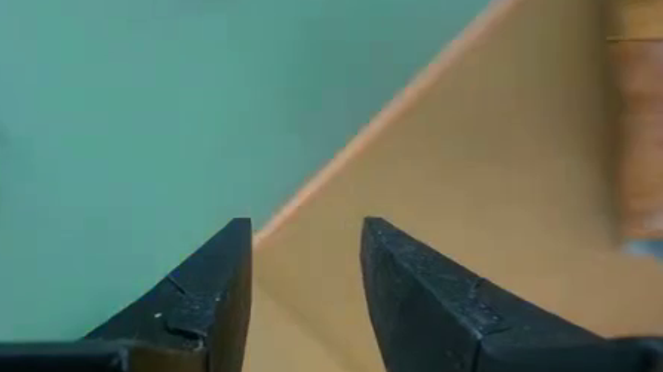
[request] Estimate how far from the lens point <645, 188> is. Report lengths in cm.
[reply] 22.3 centimetres.
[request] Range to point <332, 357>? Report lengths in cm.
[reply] 26.4 centimetres.
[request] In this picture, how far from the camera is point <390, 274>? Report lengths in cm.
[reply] 9.2 centimetres.
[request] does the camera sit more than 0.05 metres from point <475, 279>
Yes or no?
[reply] Yes.
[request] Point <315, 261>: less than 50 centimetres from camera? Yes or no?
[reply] Yes.
